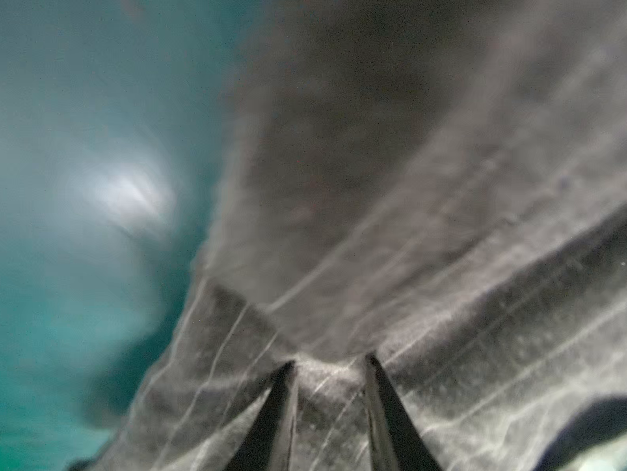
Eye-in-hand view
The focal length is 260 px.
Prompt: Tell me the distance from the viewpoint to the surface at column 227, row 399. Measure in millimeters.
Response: 102 mm.

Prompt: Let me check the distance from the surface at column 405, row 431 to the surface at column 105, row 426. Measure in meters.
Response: 0.102 m.

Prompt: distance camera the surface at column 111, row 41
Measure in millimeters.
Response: 47 mm.

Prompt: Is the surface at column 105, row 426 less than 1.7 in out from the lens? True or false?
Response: False.

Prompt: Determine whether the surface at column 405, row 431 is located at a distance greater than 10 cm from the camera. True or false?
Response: False.

